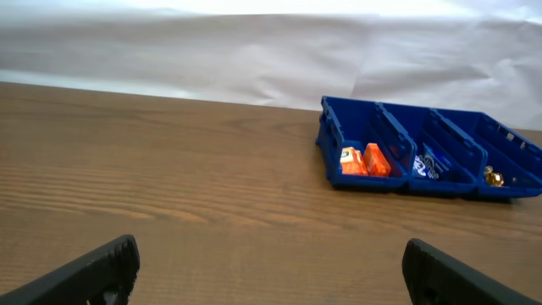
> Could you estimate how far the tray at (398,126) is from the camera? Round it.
40 centimeters
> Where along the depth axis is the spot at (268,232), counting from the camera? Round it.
32 centimeters
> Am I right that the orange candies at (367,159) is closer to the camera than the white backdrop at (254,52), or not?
Yes
